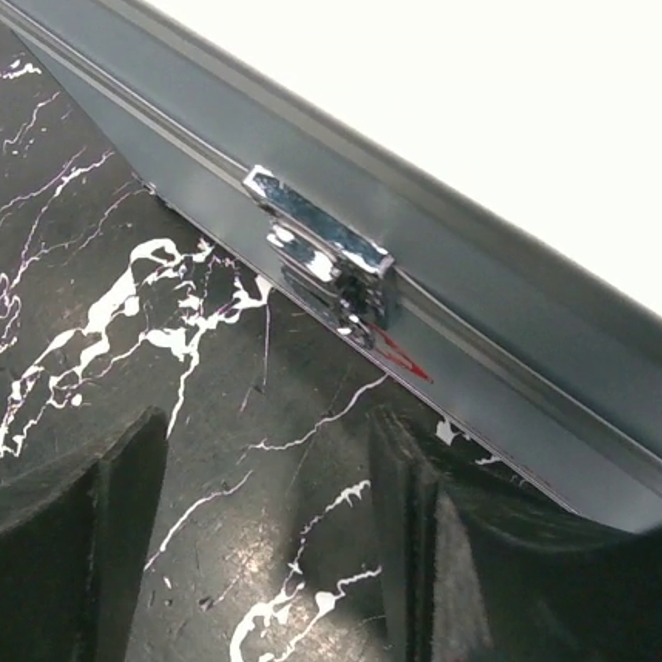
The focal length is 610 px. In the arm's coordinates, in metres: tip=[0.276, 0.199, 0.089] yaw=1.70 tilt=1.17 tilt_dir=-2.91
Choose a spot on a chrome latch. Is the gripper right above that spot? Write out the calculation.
Chrome latch: at (340, 272)
Spot straight below the gripper: (316, 449)
Offset right in the image ~ 0.022 m
Offset up in the image ~ 0.024 m
Image right, in the arm's axes = (cos(yaw), sin(yaw)) = (cos(1.70), sin(1.70)) = (-0.129, 0.992)
Image up, in the arm's axes = (-sin(yaw), cos(yaw)) = (-0.992, -0.129)
Move = offset right * image right + offset up * image up = 0.022 * (-0.129, 0.992) + 0.024 * (-0.992, -0.129) = (-0.027, 0.019) m
Target = tip + move = (0.276, 0.199) + (-0.027, 0.019) = (0.249, 0.218) m
Length of the move = sqrt((-0.027)**2 + 0.019**2) = 0.033 m
Lined up (within 0.02 m)? 0.033 >= 0.02, so no
